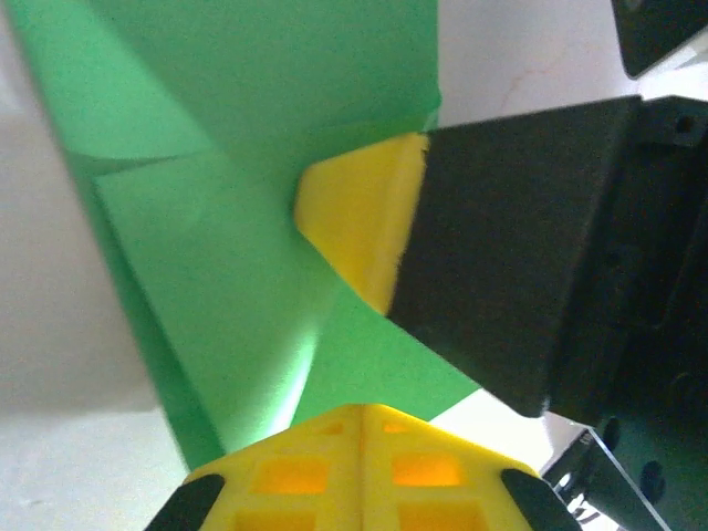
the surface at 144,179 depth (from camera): 8.5 cm
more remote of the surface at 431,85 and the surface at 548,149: the surface at 431,85
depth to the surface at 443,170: 7.8 cm
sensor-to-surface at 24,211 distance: 7.5 cm
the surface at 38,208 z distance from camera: 7.6 cm
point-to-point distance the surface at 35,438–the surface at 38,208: 4.7 cm
